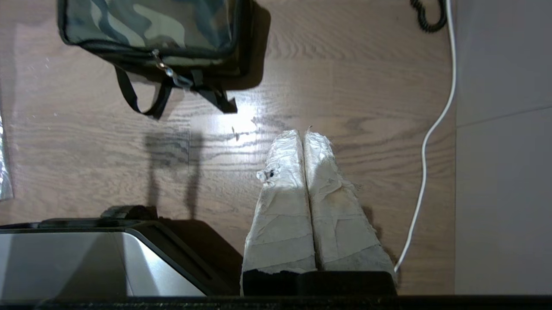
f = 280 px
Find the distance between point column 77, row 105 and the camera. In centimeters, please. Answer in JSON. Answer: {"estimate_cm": 64.2}
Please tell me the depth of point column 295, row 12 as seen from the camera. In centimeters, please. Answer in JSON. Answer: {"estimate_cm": 63.0}
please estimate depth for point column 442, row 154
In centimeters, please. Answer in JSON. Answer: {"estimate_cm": 61.0}
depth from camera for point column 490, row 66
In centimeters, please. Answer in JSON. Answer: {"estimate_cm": 50.6}
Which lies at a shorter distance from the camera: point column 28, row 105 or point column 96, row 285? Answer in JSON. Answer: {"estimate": "point column 96, row 285"}
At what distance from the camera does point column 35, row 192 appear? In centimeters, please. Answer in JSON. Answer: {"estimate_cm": 63.9}
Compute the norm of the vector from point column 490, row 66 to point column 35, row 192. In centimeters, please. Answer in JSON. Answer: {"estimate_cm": 99.8}
